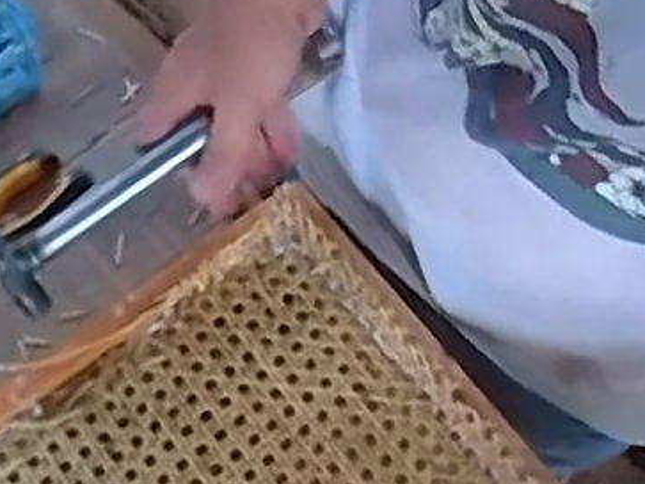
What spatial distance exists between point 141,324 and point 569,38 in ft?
1.156

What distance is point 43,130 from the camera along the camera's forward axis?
30.12 inches

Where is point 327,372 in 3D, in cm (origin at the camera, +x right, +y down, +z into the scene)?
(0.3, 7.7, 58.8)

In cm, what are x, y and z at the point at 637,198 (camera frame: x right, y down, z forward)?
(11.1, -1.5, 35.4)

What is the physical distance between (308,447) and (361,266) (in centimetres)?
11.3

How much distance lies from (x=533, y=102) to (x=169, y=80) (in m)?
0.271

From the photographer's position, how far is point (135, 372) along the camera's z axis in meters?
0.592

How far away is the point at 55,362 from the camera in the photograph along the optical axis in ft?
1.926

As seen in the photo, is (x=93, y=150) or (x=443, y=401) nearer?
(x=443, y=401)

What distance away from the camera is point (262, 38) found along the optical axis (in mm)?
535

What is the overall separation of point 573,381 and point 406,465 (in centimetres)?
13.9

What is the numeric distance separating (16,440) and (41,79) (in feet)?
1.017

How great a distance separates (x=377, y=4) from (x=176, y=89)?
16.9 centimetres

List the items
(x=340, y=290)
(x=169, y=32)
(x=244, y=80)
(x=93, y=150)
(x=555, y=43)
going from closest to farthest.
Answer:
(x=555, y=43) → (x=244, y=80) → (x=340, y=290) → (x=93, y=150) → (x=169, y=32)

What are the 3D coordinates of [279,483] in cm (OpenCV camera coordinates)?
(-2.4, 13.6, 56.3)

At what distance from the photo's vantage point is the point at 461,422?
1.855ft

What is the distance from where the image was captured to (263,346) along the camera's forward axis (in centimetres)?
59.7

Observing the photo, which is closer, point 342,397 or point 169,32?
point 342,397

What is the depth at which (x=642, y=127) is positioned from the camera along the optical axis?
0.321m

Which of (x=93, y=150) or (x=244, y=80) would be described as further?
(x=93, y=150)

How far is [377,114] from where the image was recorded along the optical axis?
1.479ft

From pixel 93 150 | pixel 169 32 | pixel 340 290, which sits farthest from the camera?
pixel 169 32

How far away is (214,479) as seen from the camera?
565mm
